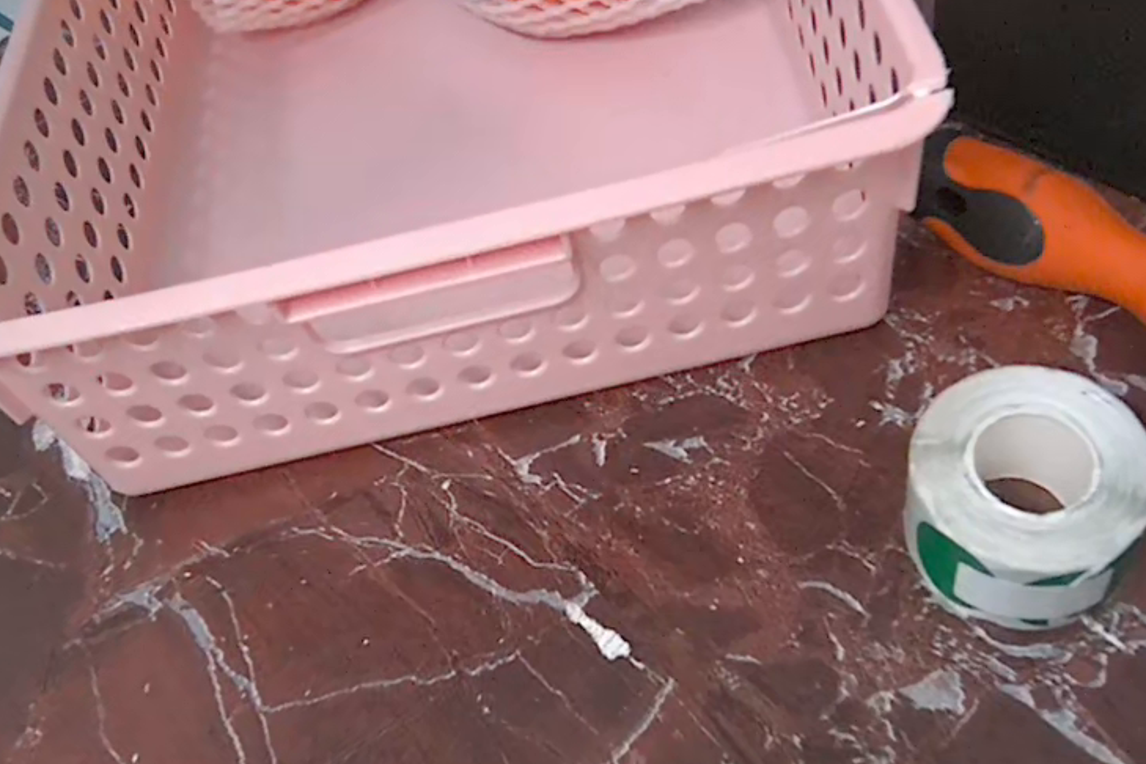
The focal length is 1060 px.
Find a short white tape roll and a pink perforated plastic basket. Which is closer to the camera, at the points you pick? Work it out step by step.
Short white tape roll: at (1032, 428), depth: about 25.4 cm
Pink perforated plastic basket: at (214, 231), depth: about 38.6 cm
Depths: 25.4 < 38.6
Answer: short white tape roll
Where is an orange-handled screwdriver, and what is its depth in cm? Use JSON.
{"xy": [1011, 213], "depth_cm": 29.0}
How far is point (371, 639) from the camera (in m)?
0.28
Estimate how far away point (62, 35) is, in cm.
34.5
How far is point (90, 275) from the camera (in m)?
0.33
